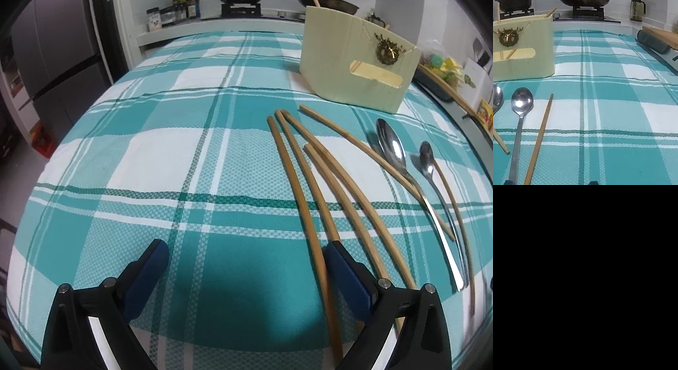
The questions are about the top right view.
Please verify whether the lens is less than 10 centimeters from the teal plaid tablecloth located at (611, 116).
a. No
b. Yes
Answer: a.
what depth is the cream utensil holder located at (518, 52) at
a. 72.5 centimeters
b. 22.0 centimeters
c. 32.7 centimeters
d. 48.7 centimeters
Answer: c.
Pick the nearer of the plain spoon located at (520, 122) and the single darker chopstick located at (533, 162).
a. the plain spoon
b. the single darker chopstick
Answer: b.
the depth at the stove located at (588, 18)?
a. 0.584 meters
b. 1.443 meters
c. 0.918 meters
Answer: c.
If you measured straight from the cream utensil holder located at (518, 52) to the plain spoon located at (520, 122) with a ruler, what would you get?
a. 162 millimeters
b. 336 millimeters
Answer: a.
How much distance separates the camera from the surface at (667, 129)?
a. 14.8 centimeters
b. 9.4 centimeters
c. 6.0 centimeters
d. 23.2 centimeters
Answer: d.
